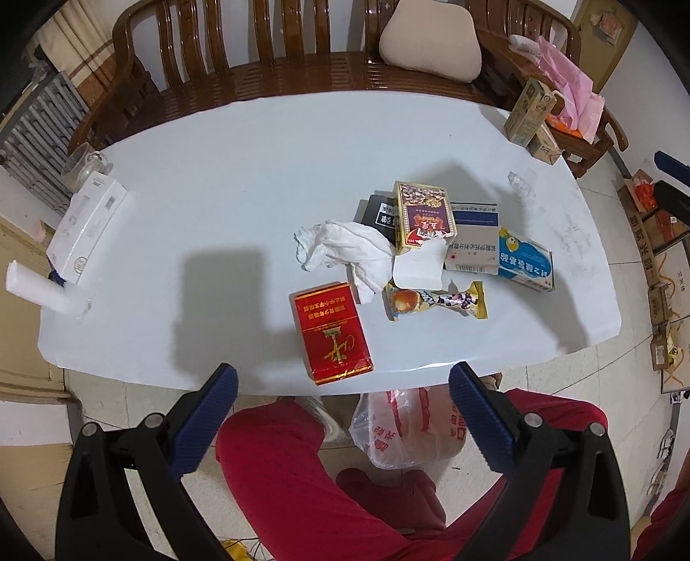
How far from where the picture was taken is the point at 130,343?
0.25 m

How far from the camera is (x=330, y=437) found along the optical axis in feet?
2.18

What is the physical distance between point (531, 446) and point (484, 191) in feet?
1.16

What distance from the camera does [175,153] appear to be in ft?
1.11

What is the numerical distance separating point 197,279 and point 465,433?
0.59 metres

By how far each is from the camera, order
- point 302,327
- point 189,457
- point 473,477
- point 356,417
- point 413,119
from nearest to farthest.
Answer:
point 189,457 < point 302,327 < point 413,119 < point 356,417 < point 473,477

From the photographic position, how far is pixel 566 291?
0.27m

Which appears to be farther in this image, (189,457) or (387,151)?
(387,151)

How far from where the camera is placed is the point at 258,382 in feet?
0.82

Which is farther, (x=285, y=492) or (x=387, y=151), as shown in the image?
(x=387, y=151)

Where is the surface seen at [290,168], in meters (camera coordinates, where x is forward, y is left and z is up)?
(0.321, 0.069, 0.162)

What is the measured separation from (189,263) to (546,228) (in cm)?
49.5

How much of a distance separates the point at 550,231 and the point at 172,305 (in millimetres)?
524

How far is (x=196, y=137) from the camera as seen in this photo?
347 mm

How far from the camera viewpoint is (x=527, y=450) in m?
0.05

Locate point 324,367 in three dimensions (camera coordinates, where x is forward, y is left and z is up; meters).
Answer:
(0.230, 0.017, -0.069)

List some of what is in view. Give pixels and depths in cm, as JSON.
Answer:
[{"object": "red-and-gold box", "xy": [331, 331], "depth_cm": 23.9}, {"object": "pale table", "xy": [216, 194], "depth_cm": 31.0}]

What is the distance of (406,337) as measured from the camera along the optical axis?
0.858 feet
